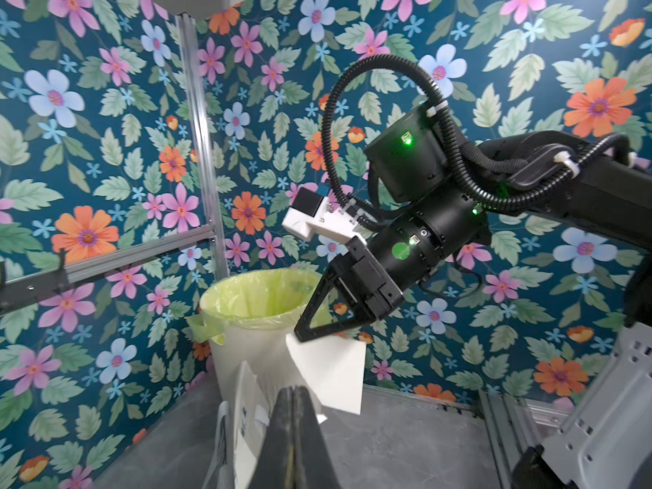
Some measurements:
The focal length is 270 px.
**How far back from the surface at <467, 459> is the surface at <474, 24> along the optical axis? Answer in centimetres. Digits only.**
47.7

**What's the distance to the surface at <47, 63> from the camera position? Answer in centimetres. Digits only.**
44.0

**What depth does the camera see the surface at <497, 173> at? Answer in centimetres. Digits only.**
24.7

